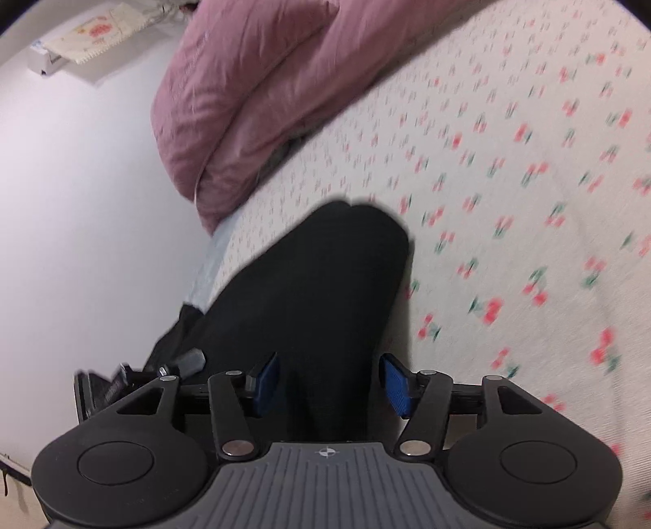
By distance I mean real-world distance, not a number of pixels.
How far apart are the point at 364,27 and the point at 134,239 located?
1243mm

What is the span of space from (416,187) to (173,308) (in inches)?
49.26

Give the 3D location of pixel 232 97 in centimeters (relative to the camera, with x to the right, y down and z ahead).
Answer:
(-20.1, -38.7, 51.0)

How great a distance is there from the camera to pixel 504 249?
0.506 ft

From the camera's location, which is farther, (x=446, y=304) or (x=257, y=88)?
(x=257, y=88)

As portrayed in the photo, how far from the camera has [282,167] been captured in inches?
24.59

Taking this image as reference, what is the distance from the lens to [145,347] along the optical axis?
3.555 ft

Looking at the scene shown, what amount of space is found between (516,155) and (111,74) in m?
2.113

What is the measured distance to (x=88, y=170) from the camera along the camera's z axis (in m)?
1.017

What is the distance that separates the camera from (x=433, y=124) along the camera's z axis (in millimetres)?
270

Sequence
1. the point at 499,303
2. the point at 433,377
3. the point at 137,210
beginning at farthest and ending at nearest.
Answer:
the point at 137,210, the point at 499,303, the point at 433,377

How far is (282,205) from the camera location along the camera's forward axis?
50.0 centimetres

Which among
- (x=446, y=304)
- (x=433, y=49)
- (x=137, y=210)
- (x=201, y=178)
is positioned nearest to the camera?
(x=446, y=304)

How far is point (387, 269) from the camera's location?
17.7 centimetres

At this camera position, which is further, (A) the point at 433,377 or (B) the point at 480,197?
(B) the point at 480,197

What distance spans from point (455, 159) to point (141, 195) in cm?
144.7

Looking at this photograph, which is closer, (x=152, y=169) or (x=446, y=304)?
(x=446, y=304)

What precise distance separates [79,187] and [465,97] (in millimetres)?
1509

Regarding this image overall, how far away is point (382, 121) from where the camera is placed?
35.8 centimetres

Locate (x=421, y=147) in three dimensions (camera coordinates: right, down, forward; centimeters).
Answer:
(9.0, -13.7, 26.6)

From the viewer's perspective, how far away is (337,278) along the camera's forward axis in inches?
6.87

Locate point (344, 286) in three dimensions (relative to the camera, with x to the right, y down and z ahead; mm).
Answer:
(8, 0, 170)

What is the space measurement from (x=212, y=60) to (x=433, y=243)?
584mm
